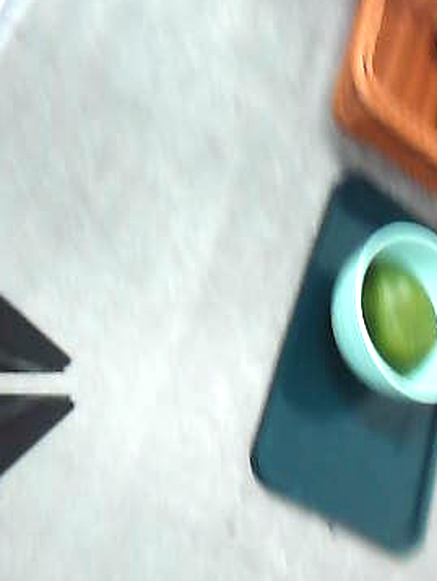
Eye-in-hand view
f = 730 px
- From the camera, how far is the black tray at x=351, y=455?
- Looking through the camera, the black tray at x=351, y=455 is about 52.3 centimeters away.
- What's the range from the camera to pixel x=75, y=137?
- The image puts pixel x=75, y=137 at a depth of 47.1 centimeters.
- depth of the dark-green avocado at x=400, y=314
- The z-distance from the camera to the dark-green avocado at x=400, y=314 is 51.7 centimeters.
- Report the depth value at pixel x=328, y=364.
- The estimated depth of pixel x=328, y=364 from the camera is 53.4 centimeters.
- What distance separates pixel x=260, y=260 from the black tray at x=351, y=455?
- The estimated distance from the black tray at x=351, y=455 to pixel x=260, y=260 is 15.6 centimeters.
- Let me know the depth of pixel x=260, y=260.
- In camera coordinates, pixel x=260, y=260 has a depth of 52.7 centimeters.
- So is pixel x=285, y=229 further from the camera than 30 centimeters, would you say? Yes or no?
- yes
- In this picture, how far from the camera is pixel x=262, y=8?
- The estimated depth of pixel x=262, y=8 from the camera is 58.9 centimeters.
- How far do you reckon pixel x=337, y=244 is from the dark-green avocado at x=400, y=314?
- Pixel x=337, y=244 and the dark-green avocado at x=400, y=314 are 8.2 centimeters apart.
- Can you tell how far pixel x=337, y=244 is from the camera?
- Along the camera's viewing axis, pixel x=337, y=244 is 56.8 centimeters out.
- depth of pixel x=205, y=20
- In camera coordinates, pixel x=205, y=20 has a depth of 55.4 centimeters.
